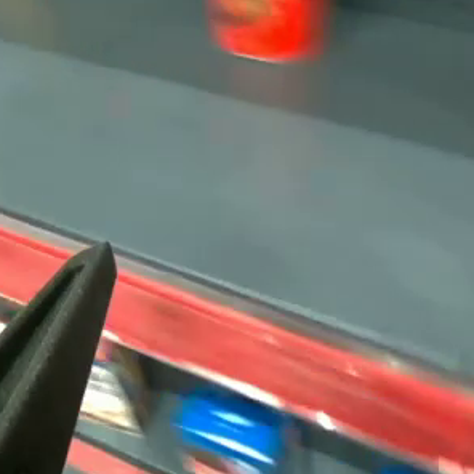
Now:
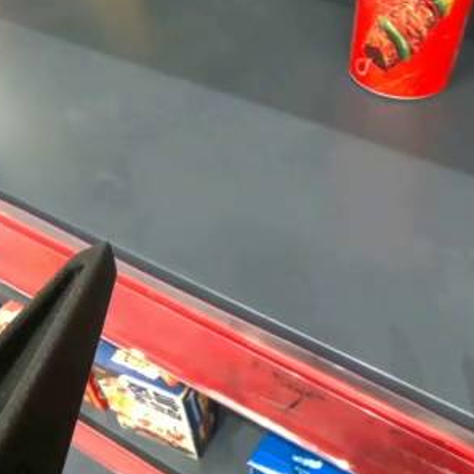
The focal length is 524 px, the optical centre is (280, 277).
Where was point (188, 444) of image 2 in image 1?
[124, 420]
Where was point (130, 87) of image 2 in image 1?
[19, 68]
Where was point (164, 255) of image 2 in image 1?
[47, 208]
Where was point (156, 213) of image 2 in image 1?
[41, 174]
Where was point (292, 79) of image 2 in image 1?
[174, 52]
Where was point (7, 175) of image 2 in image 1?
out of view
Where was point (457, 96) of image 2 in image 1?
[325, 57]
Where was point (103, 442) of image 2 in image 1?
hidden
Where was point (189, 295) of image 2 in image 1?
[70, 240]
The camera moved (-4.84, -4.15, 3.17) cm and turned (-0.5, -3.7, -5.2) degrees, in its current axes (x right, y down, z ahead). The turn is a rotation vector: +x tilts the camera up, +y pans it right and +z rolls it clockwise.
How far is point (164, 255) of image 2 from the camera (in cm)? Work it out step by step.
Match in image 1: (47, 208)
Lens distortion: small
Corrected for the turn = (47, 208) rotated by (0.5, 3.7, 5.2) degrees = (93, 186)
Parallax in x = 93 − 164 = -71 px
Pixels from centre = 93 − 280 = -187 px
Depth = (focal length × move right − pixels from centre × move ahead) ÷ parallax = (524 × (-4.84) − (-187) × 3.17) ÷ (-71) = (-2536.16 − (-592.79)) ÷ (-71) = -1943.37 ÷ (-71) = 27.4 cm
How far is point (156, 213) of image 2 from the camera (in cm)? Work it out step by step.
Match in image 1: (41, 174)
Lens distortion: small
Corrected for the turn = (41, 174) rotated by (0.5, 3.7, 5.2) degrees = (90, 153)
Parallax in x = 90 − 156 = -66 px
Pixels from centre = 90 − 280 = -190 px
Depth = (focal length × move right − pixels from centre × move ahead) ÷ parallax = (524 × (-4.84) − (-190) × 3.17) ÷ (-66) = (-2536.16 − (-602.3)) ÷ (-66) = -1933.86 ÷ (-66) = 29.3 cm
